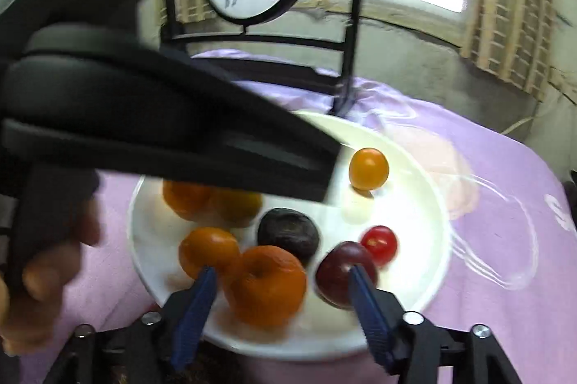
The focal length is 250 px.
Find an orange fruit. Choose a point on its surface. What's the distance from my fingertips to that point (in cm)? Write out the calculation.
Where the fingertips would meet: pixel (285, 273), depth ~ 12.9 cm
Orange fruit: pixel (265, 284), depth ~ 12.0 cm
Ahead = object depth - fingertip depth = 12.0 - 12.9 = -0.9 cm
Right of the fingertips ~ -1.0 cm
Down from the fingertips ~ 0.3 cm
Total distance = sqrt(ahead**2 + right**2 + down**2) = sqrt((-0.9)**2 + (-1.0)**2 + 0.3**2) = 1.4 cm
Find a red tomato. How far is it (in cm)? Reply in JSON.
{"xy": [381, 242], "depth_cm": 15.6}
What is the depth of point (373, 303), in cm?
8.7
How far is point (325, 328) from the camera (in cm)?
13.6
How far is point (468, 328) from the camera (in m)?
0.13
